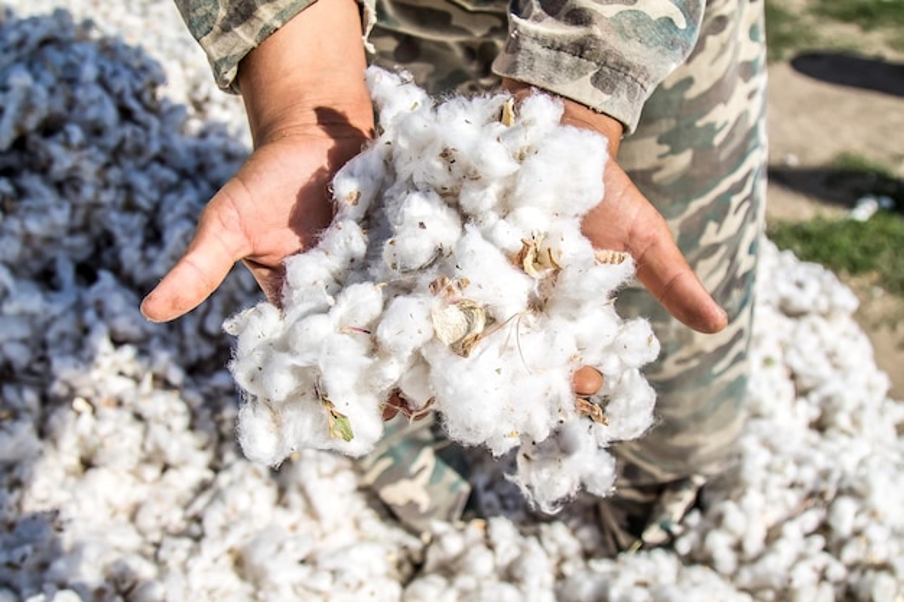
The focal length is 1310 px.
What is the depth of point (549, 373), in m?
0.676
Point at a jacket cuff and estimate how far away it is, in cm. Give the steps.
Pixel: (574, 77)
Endpoints: (504, 49), (643, 104)
Span in the image = √((643 − 504)² + (104 − 49)²) = 149 px
Physical span ≈ 8.3 cm
Depth = focal length × physical span ÷ span in the image = 1310 × 8.3 ÷ 149 = 73.0 cm
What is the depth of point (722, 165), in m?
0.885
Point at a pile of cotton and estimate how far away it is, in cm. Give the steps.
Pixel: (457, 298)
Endpoints: (244, 441), (600, 198)
Span in the image = √((600 − 244)² + (441 − 198)²) = 431 px
Physical span ≈ 22.5 cm
Depth = focal length × physical span ÷ span in the image = 1310 × 22.5 ÷ 431 = 68.4 cm
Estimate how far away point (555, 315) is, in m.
0.681
